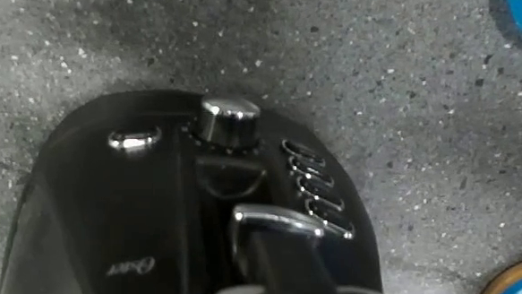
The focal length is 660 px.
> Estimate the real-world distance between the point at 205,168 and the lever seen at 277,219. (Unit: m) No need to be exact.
0.06 m
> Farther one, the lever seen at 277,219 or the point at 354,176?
the point at 354,176
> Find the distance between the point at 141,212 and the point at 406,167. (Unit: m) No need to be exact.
0.19 m
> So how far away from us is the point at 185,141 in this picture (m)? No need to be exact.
0.24 m
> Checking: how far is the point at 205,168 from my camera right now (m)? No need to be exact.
0.23 m
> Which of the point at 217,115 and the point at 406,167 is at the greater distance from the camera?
the point at 406,167
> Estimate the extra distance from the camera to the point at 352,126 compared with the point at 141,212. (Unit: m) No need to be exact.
0.14 m
